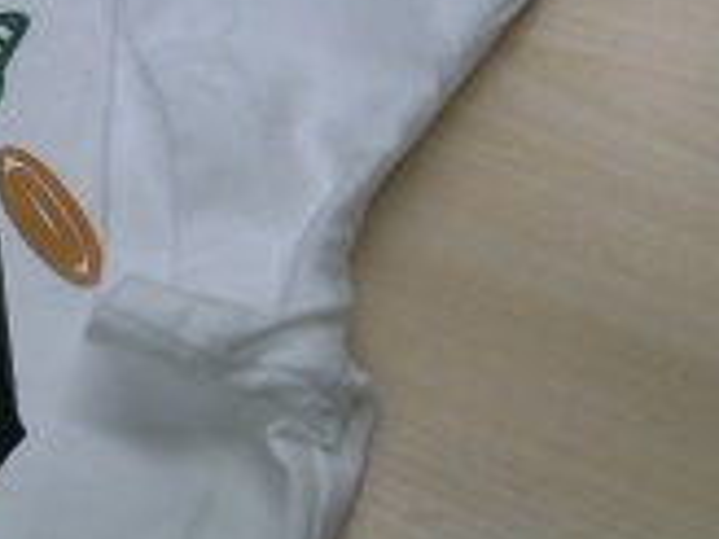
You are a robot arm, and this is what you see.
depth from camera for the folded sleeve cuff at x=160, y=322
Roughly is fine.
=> 14 centimeters.
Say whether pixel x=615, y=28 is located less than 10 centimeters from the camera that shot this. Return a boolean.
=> False
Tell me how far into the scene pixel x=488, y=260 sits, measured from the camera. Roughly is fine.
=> 18 centimeters.
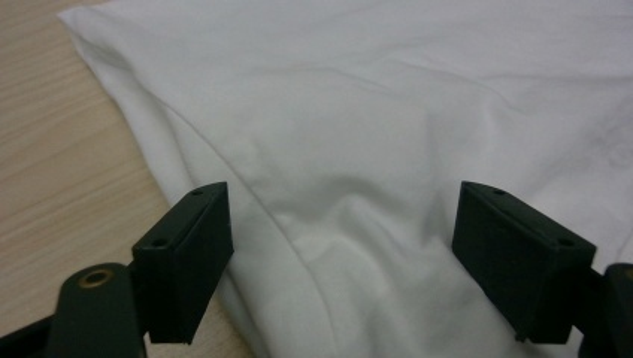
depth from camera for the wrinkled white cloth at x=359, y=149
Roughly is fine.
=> 11 centimeters.
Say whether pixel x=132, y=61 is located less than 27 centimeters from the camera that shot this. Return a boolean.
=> True
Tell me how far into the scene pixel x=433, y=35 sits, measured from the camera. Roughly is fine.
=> 17 centimeters.
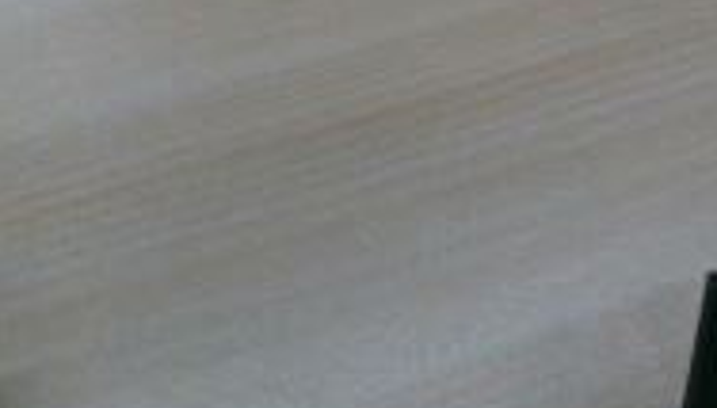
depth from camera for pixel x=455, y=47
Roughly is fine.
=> 14 centimeters.
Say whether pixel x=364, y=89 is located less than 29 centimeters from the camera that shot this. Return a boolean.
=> True
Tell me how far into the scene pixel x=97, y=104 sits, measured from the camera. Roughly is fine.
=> 13 centimeters.
